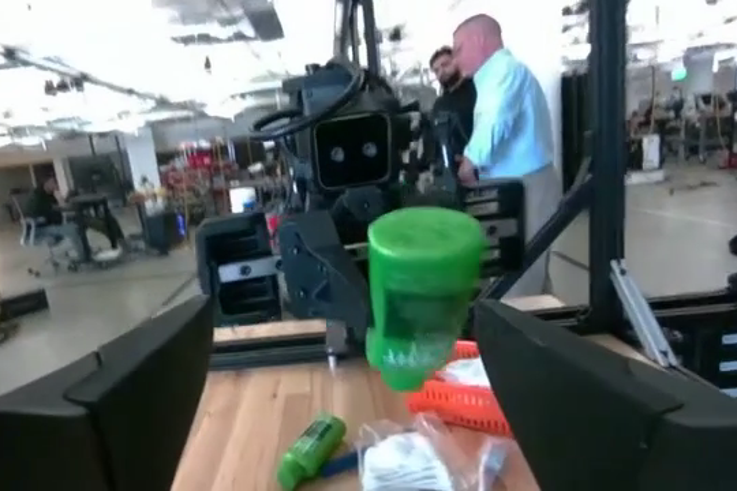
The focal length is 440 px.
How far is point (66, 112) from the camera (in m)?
4.58
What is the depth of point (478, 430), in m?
0.48
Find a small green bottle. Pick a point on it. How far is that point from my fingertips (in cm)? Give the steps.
Where the fingertips would meet: at (348, 326), depth ≈ 11.0 cm
Small green bottle: at (309, 454), depth ≈ 44.6 cm
Ahead = object depth − fingertip depth = 44.6 − 11.0 = 33.6 cm
Right of the fingertips ≈ -0.8 cm
Down from the fingertips ≈ 18.9 cm
Distance = √(ahead² + right² + down²) = √(33.6² + (-0.8)² + 18.9²) = 38.6 cm
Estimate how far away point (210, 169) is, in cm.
496.6
